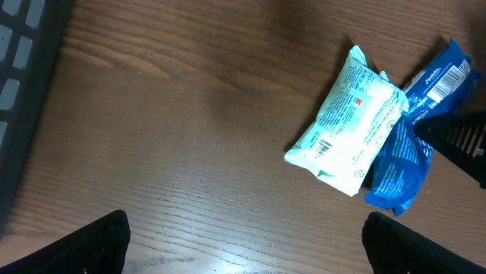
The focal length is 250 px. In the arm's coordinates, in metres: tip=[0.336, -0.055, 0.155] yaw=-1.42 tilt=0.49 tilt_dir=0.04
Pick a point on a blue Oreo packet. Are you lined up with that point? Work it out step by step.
Blue Oreo packet: pixel (437, 90)
Going straight down, the gripper lands at: (234, 174)
Error right in the image: about 0.207 m
Error up in the image: about 0.089 m
Image right, in the arm's axes = (cos(yaw), sin(yaw)) = (cos(-1.42), sin(-1.42)) = (0.150, -0.989)
Image up, in the arm's axes = (-sin(yaw), cos(yaw)) = (0.989, 0.150)
Move = error right * image right + error up * image up = 0.207 * (0.150, -0.989) + 0.089 * (0.989, 0.150) = (0.119, -0.191) m
New position = tip + move = (0.336, -0.055) + (0.119, -0.191) = (0.455, -0.246) m
Distance to move = sqrt(0.119^2 + (-0.191)^2) = 0.225 m
Lined up (within 0.02 m)? 0.225 >= 0.02, so no
